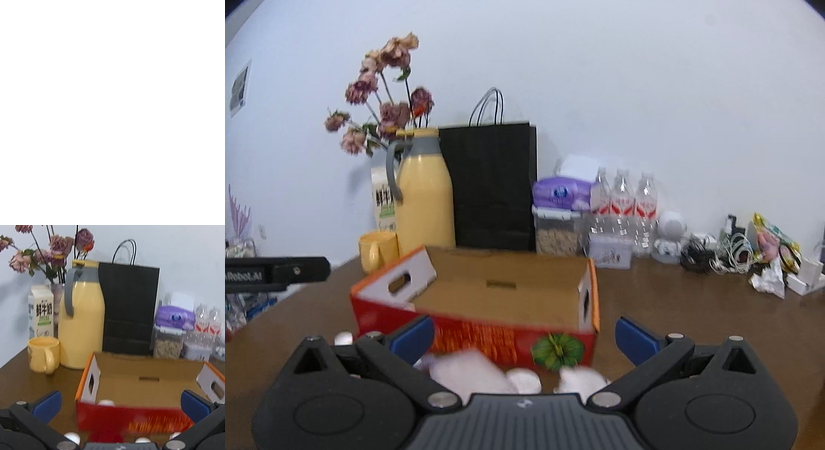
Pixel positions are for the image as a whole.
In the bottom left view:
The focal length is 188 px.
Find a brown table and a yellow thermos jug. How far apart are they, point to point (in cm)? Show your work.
Brown table: pixel (18, 378), depth ≈ 44.1 cm
Yellow thermos jug: pixel (83, 328), depth ≈ 51.1 cm
Difference across the image ≈ 21.8 cm
Depth difference = 51.1 - 44.1 = 7.0 cm
Distance = sqrt(difference across the image^2 + depth difference^2) = sqrt(21.8^2 + 7.0^2) = 22.9 cm
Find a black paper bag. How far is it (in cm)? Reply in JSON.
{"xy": [129, 308], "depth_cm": 64.1}
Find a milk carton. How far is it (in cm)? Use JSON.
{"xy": [43, 314], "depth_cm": 57.9}
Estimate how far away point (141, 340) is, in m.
0.67
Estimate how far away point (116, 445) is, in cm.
6.1
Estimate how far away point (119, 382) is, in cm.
49.2
